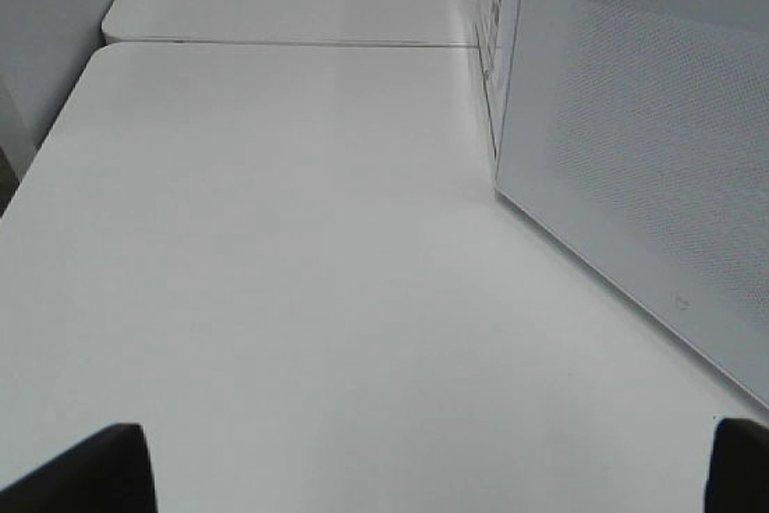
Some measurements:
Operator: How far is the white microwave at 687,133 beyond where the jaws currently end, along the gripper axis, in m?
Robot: Close to 0.262 m.
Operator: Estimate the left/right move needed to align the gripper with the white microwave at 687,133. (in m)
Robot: I'd say 0.137 m right.
